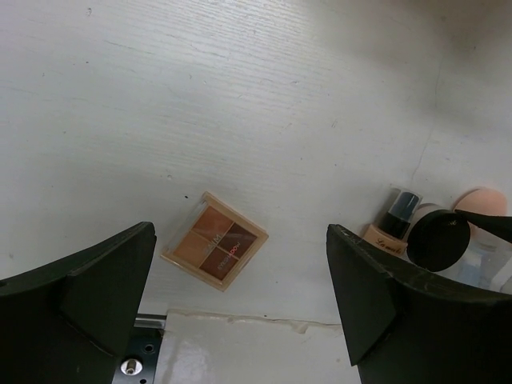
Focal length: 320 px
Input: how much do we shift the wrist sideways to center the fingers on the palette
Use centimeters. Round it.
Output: Left: 2 cm.
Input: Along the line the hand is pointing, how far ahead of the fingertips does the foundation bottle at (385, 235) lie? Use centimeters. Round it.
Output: Approximately 7 cm.
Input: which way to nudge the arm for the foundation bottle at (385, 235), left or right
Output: Right.
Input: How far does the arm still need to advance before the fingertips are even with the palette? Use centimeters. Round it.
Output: Approximately 6 cm.
